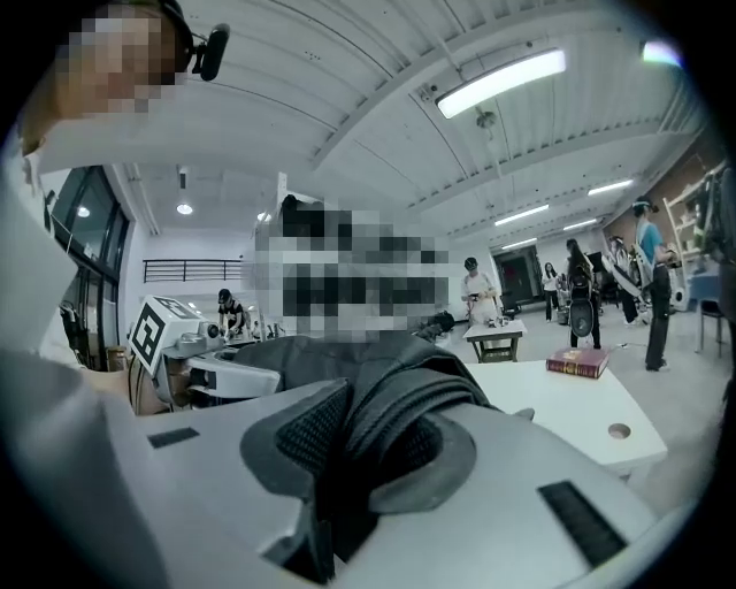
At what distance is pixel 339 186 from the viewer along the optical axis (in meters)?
2.209

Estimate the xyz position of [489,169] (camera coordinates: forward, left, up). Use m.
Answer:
(1.926, -1.833, 1.898)

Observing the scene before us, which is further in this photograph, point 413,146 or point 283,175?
point 413,146

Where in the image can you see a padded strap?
(397, 421)

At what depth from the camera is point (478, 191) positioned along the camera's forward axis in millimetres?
2535

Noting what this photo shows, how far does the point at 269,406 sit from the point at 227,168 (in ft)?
8.306

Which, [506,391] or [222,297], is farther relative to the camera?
[222,297]

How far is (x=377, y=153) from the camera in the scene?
67.41 inches

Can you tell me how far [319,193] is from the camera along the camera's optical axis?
89.23 inches

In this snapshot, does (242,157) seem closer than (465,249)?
Yes

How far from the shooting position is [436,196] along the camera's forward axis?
2.571m

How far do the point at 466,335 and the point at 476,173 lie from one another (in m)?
2.409

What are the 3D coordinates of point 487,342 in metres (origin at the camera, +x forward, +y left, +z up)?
(2.178, -1.744, -0.658)

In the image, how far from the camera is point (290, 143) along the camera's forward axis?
4.458ft

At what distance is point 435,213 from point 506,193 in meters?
1.505

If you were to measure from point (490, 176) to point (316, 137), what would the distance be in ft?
7.909

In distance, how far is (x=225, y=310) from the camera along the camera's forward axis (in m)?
2.113

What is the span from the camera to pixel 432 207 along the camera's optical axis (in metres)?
2.678
